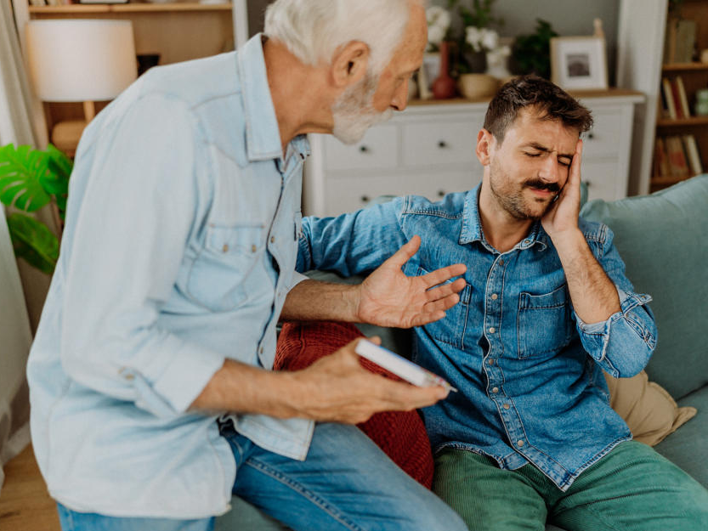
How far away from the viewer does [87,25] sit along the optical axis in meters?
2.43

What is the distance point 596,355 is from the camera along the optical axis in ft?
4.47

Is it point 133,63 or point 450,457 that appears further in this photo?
point 133,63

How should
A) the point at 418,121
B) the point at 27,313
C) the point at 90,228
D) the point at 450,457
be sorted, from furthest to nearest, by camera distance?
the point at 418,121 > the point at 27,313 > the point at 450,457 > the point at 90,228

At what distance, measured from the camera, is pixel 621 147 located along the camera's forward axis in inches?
139

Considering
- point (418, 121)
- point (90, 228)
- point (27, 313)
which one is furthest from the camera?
point (418, 121)

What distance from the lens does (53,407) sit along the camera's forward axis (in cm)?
98

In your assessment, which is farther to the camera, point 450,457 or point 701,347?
point 701,347

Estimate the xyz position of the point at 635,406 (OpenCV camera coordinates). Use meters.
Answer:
(0.66, 0.33, 1.57)

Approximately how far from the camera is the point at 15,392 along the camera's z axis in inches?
92.2

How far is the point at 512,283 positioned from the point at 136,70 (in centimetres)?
207

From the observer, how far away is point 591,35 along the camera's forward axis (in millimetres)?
3910

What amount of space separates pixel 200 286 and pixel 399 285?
1.44 ft

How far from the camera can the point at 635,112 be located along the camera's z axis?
3.76 m

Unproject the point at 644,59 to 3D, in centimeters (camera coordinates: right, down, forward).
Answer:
(158, -112, 363)

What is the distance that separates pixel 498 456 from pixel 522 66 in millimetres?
2931

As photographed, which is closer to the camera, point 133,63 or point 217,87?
point 217,87

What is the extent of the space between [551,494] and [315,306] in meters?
0.61

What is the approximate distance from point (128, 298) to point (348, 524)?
491 mm

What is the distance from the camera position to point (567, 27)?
12.7 feet

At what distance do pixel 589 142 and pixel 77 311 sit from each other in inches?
123

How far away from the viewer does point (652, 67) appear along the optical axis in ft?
11.7

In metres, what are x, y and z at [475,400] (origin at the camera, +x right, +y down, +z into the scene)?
(0.26, 0.29, 1.44)
